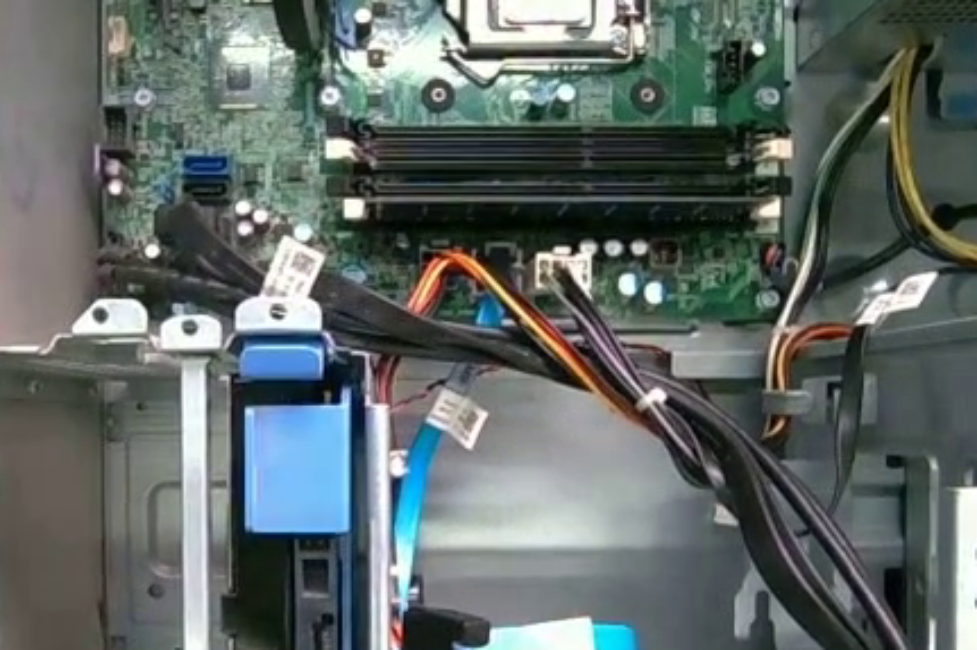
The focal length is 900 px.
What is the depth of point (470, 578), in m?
0.34
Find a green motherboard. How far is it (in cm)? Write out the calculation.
Position in the image: (202, 78)
Opposite edges: (105, 105), (783, 105)
Apparent size = 783 - 105 = 678 px
True size: about 24.2 cm
Distance = focal length * true size / apparent size = 900 * 24.2 / 678 = 32.1 cm
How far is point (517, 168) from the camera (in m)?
0.31
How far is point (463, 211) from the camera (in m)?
0.30
